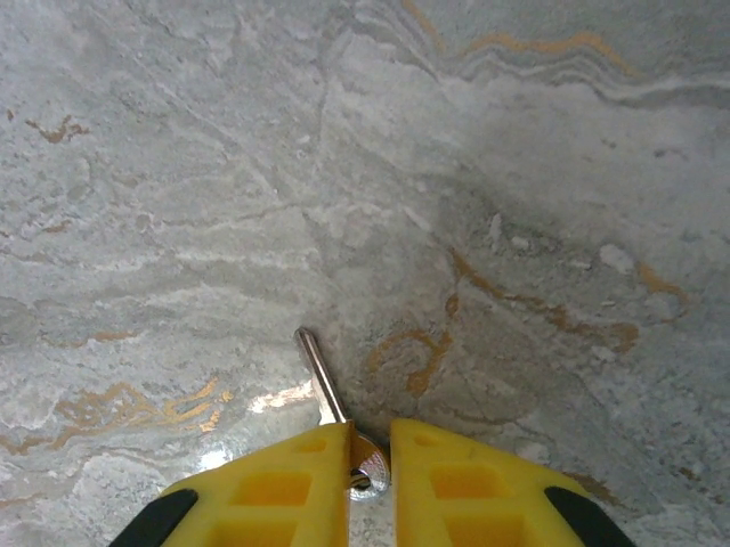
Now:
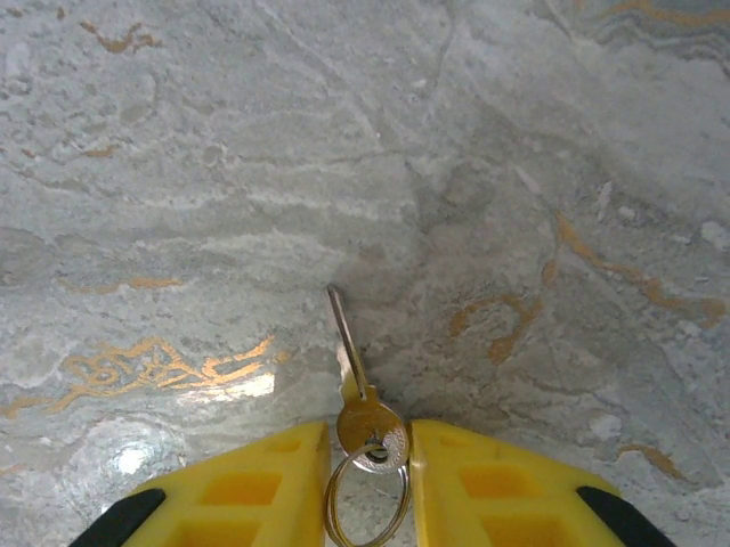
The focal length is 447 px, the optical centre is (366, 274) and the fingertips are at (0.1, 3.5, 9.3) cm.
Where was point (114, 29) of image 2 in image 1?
[51, 122]
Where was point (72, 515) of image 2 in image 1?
[82, 537]
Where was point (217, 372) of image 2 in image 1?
[175, 411]
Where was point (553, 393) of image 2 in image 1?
[476, 423]
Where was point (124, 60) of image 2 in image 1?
[63, 148]
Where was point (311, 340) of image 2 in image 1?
[248, 380]
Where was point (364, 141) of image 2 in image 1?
[264, 198]
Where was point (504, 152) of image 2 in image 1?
[391, 195]
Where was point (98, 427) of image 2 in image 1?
[90, 462]
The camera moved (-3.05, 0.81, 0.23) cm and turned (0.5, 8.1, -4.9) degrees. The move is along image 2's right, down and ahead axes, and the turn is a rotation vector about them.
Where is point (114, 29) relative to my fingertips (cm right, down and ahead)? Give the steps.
Same point in image 1: (51, 122)
Lens distortion: small
Corrected for the turn = (51, 122) rotated by (-0.5, -8.1, 4.9) degrees = (-37, 76)
Disparity in x = -37 − 114 = -151 px
Pixels from centre = -37 − 366 = -403 px
Depth = (focal length × move right − pixels from centre × move ahead) / disparity = (447 × (-3.05) − (-403) × 0.23) / (-151) = (-1363.35 − (-92.69)) / (-151) = -1270.66 / (-151) = 8.4 cm
Right of the camera = (x − centre x) × depth / focal length = (114 − 366) × 8.4 / 447 = -4.7 cm
Down from the camera = (y − centre y) × depth / focal length = (29 − 274) × 8.4 / 447 = -4.6 cm
From the fingertips = (right, down, depth) − fingertips = (-4.7, -4.6, 8.4) − (0.1, 3.5, 9.3) = (-4.8, -8.1, -0.9) cm
Is that point where the fingertips would close? no
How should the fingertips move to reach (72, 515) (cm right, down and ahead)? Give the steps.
Same point in image 1: (82, 537)
Lens distortion: small
Corrected for the turn = (82, 537) rotated by (-0.5, -8.1, 4.9) degrees = (-44, 542)
Disparity in x = -44 − 72 = -116 px
Pixels from centre = -44 − 366 = -410 px
Depth = (focal length × move right − pixels from centre × move ahead) / disparity = (447 × (-3.05) − (-410) × 0.23) / (-116) = (-1363.35 − (-94.3)) / (-116) = -1269.05 / (-116) = 10.9 cm
Right of the camera ≈ -7.3 cm
Down from the camera ≈ 6.0 cm
From the fingertips = (right, down, depth) − fingertips = (-7.3, 6.0, 10.9) − (0.1, 3.5, 9.3) = (-7.4, 2.5, 1.6) cm
Is that point where the fingertips would close? no
